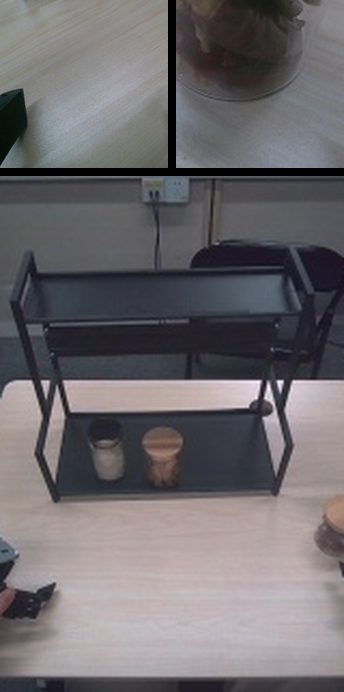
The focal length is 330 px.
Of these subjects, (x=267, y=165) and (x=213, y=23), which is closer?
(x=213, y=23)

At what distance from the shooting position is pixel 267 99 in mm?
133

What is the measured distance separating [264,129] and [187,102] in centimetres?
3.2

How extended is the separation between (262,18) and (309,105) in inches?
1.95

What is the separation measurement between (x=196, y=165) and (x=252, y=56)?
0.045m

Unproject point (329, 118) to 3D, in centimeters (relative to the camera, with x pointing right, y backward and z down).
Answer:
(2.6, -13.2, 1.3)

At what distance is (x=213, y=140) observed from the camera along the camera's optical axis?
0.124m

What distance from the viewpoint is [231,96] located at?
5.00 inches

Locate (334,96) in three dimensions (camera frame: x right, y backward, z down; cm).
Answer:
(2.9, -13.7, 0.5)

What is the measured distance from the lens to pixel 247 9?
90mm

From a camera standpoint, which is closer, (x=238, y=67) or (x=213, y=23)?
(x=213, y=23)

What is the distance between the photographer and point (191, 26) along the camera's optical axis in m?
0.096

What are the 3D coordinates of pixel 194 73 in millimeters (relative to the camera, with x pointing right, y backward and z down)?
(-24, -119, -4)

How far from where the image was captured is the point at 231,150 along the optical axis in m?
0.123

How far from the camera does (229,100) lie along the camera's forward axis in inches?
5.14

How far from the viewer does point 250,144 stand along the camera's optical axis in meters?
0.124

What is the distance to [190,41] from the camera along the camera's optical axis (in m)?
0.104

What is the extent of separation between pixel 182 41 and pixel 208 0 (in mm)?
27

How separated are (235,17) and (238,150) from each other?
0.054m
